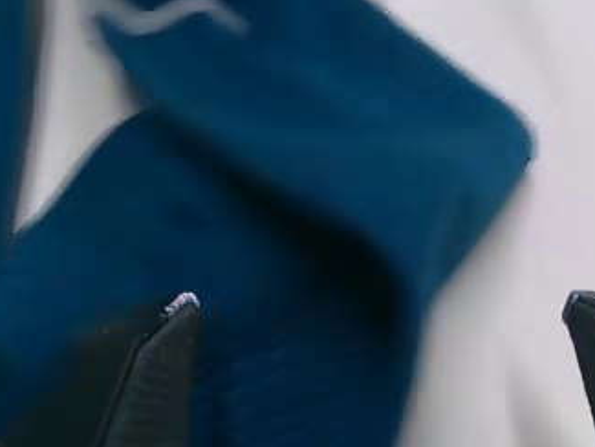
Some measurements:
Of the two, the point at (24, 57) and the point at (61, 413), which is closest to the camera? the point at (61, 413)
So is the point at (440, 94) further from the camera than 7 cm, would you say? yes
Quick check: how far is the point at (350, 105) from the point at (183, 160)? 3.7 cm
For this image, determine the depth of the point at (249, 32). 16.6 cm
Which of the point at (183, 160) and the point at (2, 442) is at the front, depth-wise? the point at (2, 442)
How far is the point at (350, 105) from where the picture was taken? 15.4 cm
